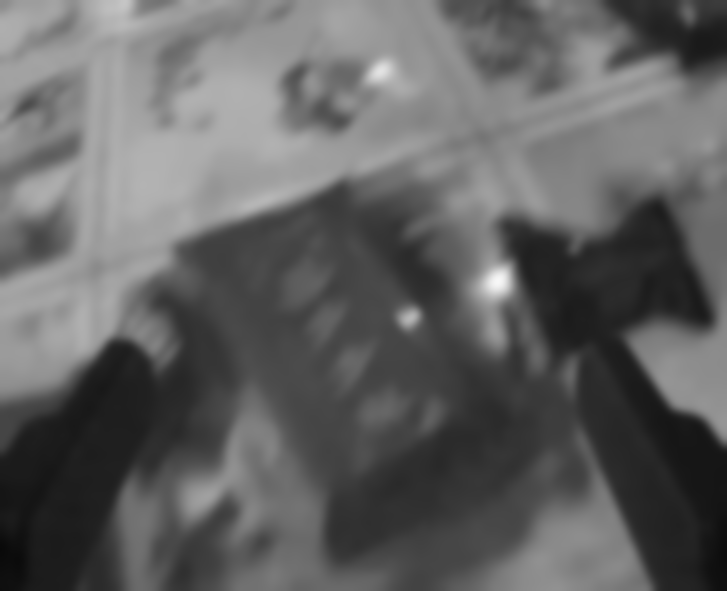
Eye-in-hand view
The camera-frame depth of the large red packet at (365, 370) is 7.0 inches.
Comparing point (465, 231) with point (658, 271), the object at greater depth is point (465, 231).
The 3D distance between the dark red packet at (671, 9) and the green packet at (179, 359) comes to 8.1 inches.
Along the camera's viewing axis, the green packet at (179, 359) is 7.4 inches out.
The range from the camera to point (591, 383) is 4.3 inches.
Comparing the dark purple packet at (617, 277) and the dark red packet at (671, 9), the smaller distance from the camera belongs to the dark purple packet.
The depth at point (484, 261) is 8.0 inches.
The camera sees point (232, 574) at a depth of 6.8 inches.
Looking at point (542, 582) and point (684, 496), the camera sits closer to point (684, 496).
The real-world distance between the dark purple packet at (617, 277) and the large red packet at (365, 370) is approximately 2.7 inches.
